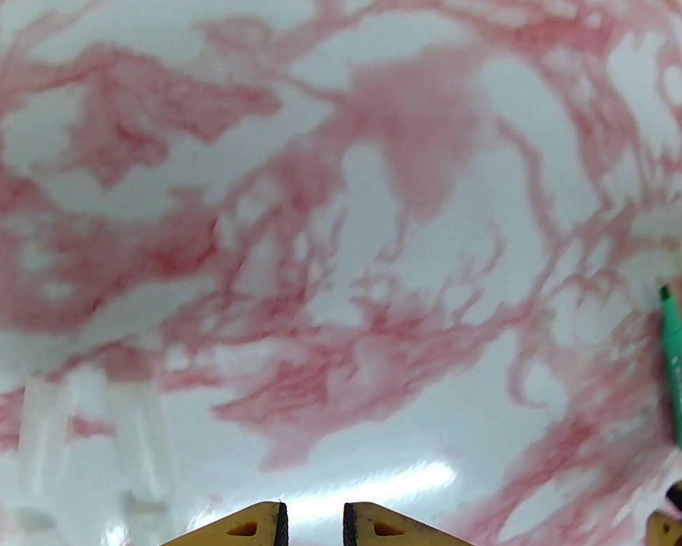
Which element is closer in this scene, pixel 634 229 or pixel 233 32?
pixel 233 32

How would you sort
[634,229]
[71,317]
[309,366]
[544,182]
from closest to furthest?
1. [71,317]
2. [309,366]
3. [544,182]
4. [634,229]

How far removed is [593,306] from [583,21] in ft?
0.451

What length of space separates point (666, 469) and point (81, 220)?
33.5 cm

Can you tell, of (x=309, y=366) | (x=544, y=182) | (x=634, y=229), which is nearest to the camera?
(x=309, y=366)

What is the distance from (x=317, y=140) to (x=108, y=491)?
0.437ft

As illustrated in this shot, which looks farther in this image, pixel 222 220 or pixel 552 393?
pixel 552 393

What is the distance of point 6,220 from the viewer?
0.118m

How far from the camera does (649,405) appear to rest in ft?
0.701

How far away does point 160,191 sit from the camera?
134mm

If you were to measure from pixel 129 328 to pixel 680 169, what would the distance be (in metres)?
0.282

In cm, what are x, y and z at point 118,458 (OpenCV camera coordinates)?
(-7.0, 5.9, 13.2)

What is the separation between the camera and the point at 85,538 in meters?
0.128

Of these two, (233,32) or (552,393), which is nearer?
(233,32)

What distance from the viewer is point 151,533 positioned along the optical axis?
0.136 metres

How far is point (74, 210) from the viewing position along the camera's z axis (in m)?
0.125

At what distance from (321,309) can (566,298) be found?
0.106 m

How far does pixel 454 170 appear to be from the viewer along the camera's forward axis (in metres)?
0.164

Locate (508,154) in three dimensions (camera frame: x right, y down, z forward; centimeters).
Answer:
(6.4, -4.5, 17.1)

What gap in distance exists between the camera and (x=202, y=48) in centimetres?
13.4

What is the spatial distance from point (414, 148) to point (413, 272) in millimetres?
42

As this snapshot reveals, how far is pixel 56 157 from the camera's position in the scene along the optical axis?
0.401ft

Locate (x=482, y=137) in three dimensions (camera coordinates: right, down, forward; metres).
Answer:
(0.053, -0.050, 0.167)
